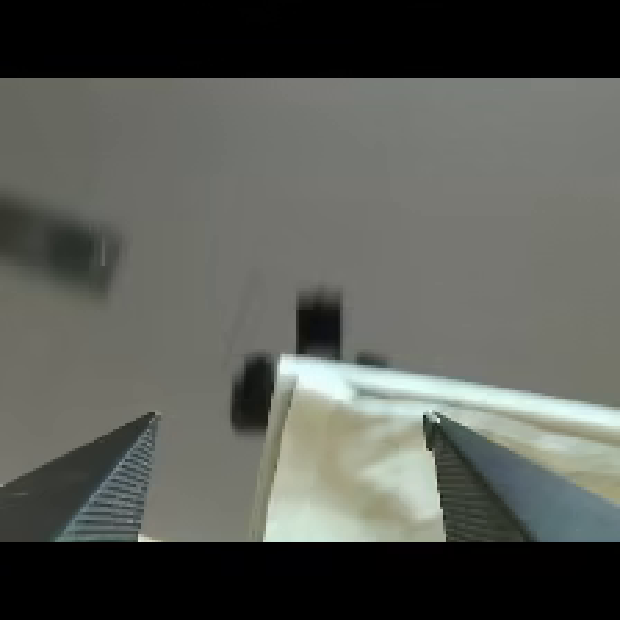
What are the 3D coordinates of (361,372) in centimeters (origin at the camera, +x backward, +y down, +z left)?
(-32.5, 2.5, -3.5)

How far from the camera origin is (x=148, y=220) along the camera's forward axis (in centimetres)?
33.3

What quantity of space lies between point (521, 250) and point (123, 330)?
0.200m

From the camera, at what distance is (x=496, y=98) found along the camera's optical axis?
0.314 meters

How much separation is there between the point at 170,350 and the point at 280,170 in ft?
0.345

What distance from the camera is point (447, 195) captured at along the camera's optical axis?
0.319m

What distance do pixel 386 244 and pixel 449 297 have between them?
40 mm

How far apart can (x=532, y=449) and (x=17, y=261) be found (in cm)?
27.2

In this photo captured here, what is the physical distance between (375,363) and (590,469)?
0.112 metres

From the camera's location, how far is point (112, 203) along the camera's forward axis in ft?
1.098

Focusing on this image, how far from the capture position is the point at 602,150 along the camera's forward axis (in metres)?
0.312

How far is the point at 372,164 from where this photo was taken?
0.321 metres

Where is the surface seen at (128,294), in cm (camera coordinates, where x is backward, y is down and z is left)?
(-33.6, -1.3, 8.1)

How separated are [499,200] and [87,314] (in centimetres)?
21.1

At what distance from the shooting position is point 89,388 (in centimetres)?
34.0

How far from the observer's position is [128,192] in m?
0.333

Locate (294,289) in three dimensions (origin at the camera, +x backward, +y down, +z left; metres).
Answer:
(-0.329, -0.016, -0.003)

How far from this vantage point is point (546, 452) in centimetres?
31.6
